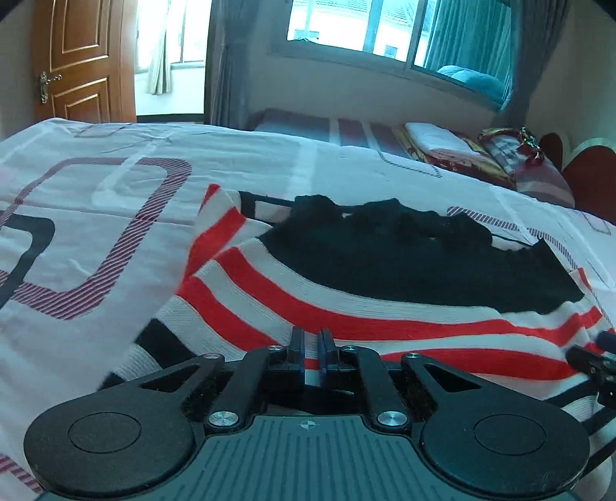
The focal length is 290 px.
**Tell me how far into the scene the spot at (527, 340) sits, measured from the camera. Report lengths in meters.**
0.147 m

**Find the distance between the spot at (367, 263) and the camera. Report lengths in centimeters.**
21.5 cm

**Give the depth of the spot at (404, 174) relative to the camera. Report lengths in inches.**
15.6 in

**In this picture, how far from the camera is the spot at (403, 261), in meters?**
0.227 m

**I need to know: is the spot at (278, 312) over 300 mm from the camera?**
No

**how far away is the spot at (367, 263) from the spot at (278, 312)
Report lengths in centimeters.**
8.9 cm

